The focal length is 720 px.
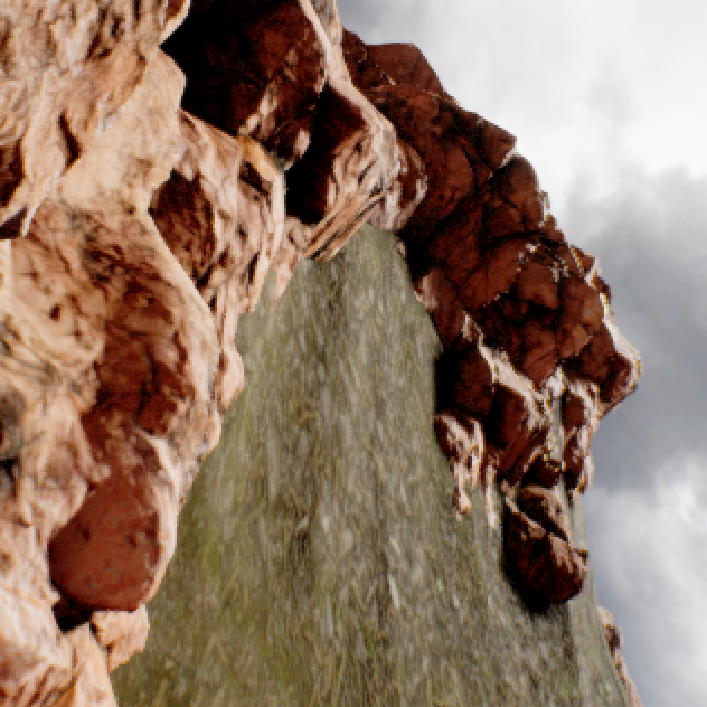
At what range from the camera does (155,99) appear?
16.8 m

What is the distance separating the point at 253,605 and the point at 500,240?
35.2 meters

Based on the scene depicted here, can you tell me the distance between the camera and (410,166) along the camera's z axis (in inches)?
1725

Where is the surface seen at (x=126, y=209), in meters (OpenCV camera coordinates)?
(-5.00, -3.22, 15.36)

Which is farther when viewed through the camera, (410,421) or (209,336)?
(410,421)

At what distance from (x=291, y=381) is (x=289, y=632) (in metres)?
8.17

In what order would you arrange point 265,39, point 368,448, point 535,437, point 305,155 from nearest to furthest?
1. point 265,39
2. point 305,155
3. point 368,448
4. point 535,437

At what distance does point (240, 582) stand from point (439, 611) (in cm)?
1949

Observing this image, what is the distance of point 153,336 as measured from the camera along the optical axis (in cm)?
1389

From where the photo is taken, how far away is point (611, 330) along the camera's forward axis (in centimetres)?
7686

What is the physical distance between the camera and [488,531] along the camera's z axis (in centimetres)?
4962

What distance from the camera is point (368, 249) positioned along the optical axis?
3877 centimetres

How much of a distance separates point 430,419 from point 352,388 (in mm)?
13524

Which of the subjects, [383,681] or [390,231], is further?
[390,231]

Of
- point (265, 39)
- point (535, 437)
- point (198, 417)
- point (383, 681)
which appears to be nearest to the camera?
point (198, 417)

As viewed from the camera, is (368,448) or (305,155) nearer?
(305,155)

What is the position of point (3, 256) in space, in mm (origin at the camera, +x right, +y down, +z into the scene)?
(-5571, -1589, 11191)

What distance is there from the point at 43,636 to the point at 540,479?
2086 inches

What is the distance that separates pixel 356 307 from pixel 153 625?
19.6m

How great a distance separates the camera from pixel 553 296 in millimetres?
61338

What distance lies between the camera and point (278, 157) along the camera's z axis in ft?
76.4

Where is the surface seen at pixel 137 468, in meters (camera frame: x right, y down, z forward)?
(-3.84, 1.93, 13.25)

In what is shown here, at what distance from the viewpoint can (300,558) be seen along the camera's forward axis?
26820 mm
